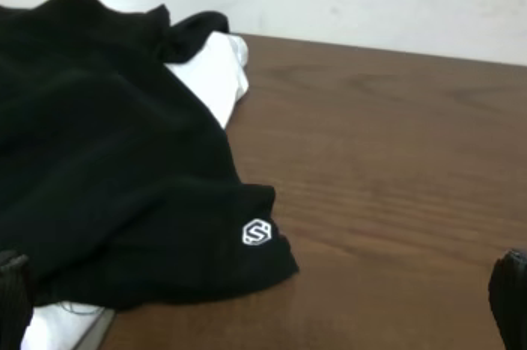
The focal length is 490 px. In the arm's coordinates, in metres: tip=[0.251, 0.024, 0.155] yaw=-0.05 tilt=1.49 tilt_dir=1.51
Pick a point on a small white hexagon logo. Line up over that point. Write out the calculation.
Small white hexagon logo: at (256, 231)
Spot straight below the gripper: below the image
Error right in the image ≈ 0.009 m
Error up in the image ≈ 0.155 m
Image right, in the arm's axes = (cos(yaw), sin(yaw)) = (cos(-0.05), sin(-0.05)) = (0.999, -0.050)
Image up, in the arm's axes = (-sin(yaw), cos(yaw)) = (0.050, 0.999)
Move = error right × image right + error up × image up = 0.009 × (0.999, -0.050) + 0.155 × (0.050, 0.999) = (0.017, 0.154) m
Target = tip + move = (0.251, 0.024) + (0.017, 0.154) = (0.268, 0.178) m
Distance to move = √(0.017² + 0.154²) = 0.155 m
Already lined up (within 0.02 m)? 0.155 ≥ 0.02, so no
